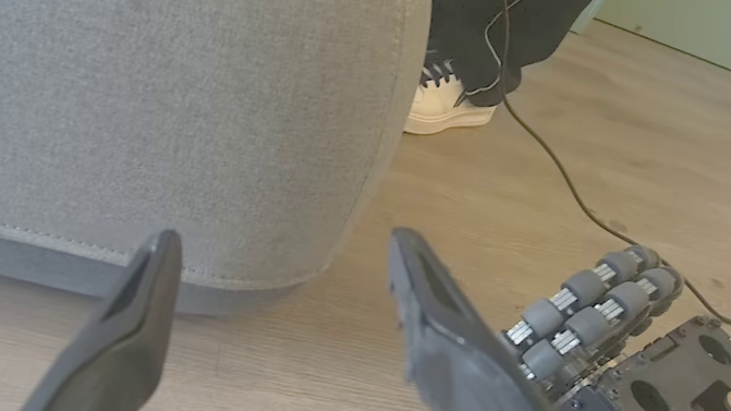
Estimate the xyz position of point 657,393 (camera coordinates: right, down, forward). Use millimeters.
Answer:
(178, 115, 353)

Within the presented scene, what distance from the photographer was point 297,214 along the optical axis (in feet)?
1.022

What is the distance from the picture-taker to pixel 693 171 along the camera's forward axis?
1213mm

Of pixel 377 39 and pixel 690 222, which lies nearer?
pixel 377 39

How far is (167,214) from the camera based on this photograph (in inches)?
11.46

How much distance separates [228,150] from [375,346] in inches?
11.66

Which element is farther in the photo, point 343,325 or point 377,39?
point 343,325

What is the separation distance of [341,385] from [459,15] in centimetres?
62.9

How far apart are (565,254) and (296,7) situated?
0.635m

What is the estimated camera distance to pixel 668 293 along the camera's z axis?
38.1cm

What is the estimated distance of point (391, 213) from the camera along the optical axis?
0.684m

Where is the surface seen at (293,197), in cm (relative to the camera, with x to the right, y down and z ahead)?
(-4.1, -0.4, 30.0)

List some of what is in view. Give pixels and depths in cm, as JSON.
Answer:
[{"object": "white shoe", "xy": [445, 113], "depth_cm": 90.0}]

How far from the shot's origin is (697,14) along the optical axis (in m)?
2.074

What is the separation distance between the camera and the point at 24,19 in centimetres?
21.6

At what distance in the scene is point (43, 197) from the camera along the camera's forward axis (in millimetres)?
277

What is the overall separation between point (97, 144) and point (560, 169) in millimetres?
857
